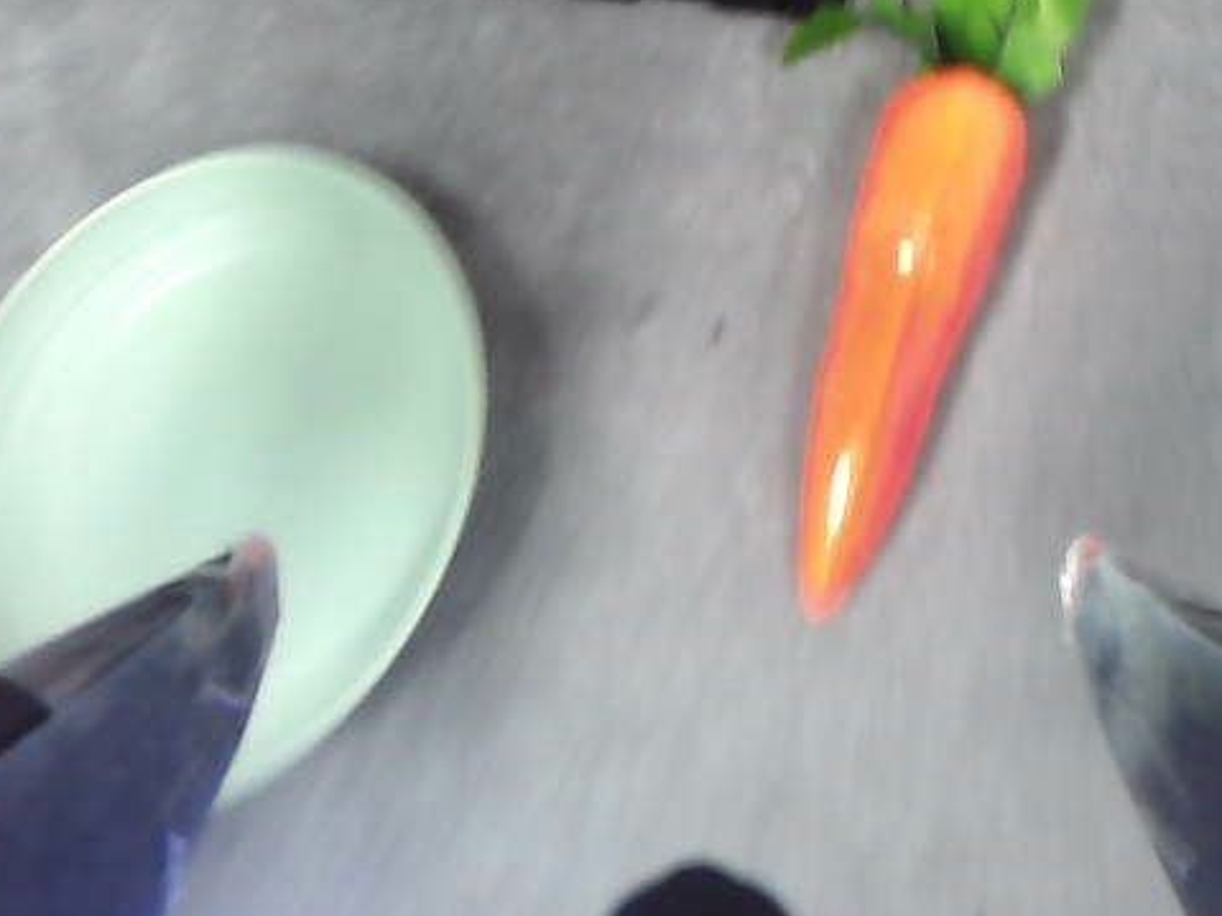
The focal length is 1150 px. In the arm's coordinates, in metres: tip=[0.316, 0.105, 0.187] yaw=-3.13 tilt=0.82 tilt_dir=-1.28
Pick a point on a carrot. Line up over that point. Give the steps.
Carrot: pixel (901, 325)
Spot straight below the gripper: (867, 720)
Gap right in the image ≈ 0.018 m
Gap up in the image ≈ 0.093 m
Image right, in the arm's axes = (cos(yaw), sin(yaw)) = (cos(-3.13), sin(-3.13)) = (-1.000, -0.012)
Image up, in the arm's axes = (-sin(yaw), cos(yaw)) = (0.012, -1.000)
Move = gap right * image right + gap up * image up = 0.018 * (-1.000, -0.012) + 0.093 * (0.012, -1.000) = (-0.017, -0.093) m
New position = tip + move = (0.316, 0.105) + (-0.017, -0.093) = (0.299, 0.012) m
Distance to move = sqrt((-0.017)^2 + (-0.093)^2) = 0.095 m
Lined up before the move (within 0.02 m)? 0.095 >= 0.02, so no
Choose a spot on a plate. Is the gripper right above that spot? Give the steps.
Plate: pixel (202, 442)
Spot straight below the gripper: (867, 720)
Gap right in the image ≈ -0.212 m
Gap up in the image ≈ 0.091 m
Image right, in the arm's axes = (cos(yaw), sin(yaw)) = (cos(-3.13), sin(-3.13)) = (-1.000, -0.012)
Image up, in the arm's axes = (-sin(yaw), cos(yaw)) = (0.012, -1.000)
Move = gap right * image right + gap up * image up = -0.212 * (-1.000, -0.012) + 0.091 * (0.012, -1.000) = (0.213, -0.088) m
New position = tip + move = (0.316, 0.105) + (0.213, -0.088) = (0.529, 0.017) m
Distance to move = sqrt(0.213^2 + (-0.088)^2) = 0.230 m
Lined up (within 0.02 m)? 0.230 >= 0.02, so no
